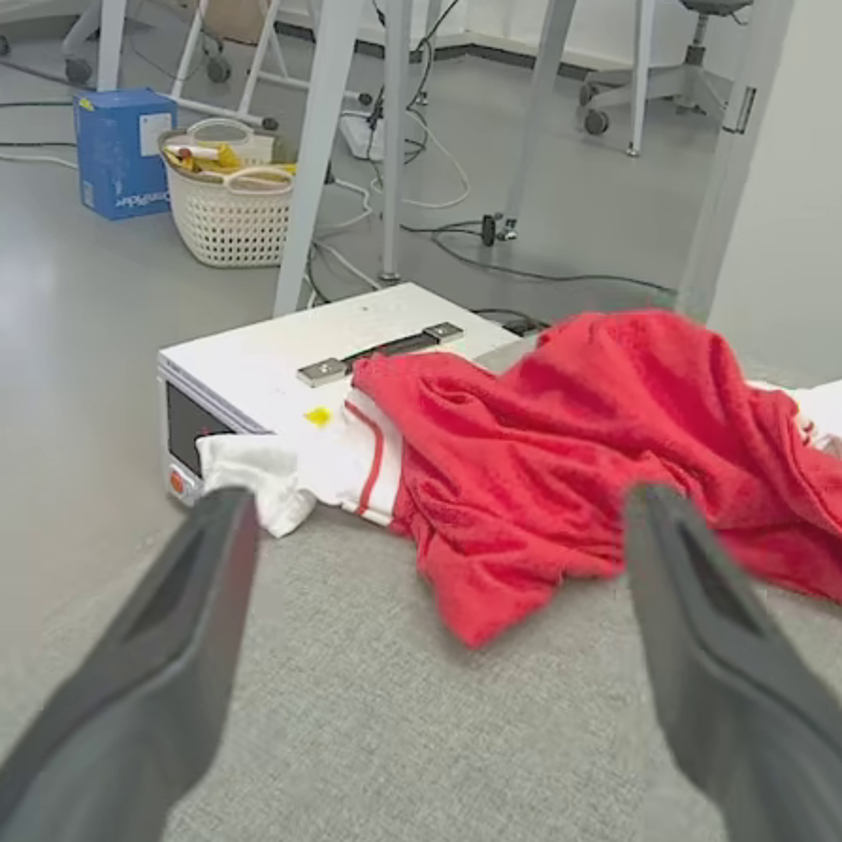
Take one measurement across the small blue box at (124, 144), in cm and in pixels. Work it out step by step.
Actual span ≈ 20.6 cm
Edge pixels: (124, 91), (124, 217)
Span in the image = 217 − 91 = 126 px
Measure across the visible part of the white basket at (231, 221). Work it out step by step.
Actual span ≈ 14.2 cm
Edge pixels: (231, 174), (231, 266)
Span in the image = 266 − 174 = 92 px
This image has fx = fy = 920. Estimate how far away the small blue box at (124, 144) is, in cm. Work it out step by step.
Depth = focal length × actual span ÷ span in the image = 920 × 20.6 ÷ 126 = 150.4 cm
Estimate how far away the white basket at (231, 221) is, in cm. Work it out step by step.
Depth = focal length × actual span ÷ span in the image = 920 × 14.2 ÷ 92 = 142.0 cm
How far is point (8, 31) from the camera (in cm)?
257.5
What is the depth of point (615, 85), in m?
2.709
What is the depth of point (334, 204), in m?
1.765
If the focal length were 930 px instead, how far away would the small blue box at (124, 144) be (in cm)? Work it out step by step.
Depth = focal length × actual span ÷ span in the image = 930 × 20.6 ÷ 126 = 152.0 cm
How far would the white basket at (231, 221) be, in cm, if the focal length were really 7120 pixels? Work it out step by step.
Depth = focal length × actual span ÷ span in the image = 7120 × 14.2 ÷ 92 = 1099.0 cm
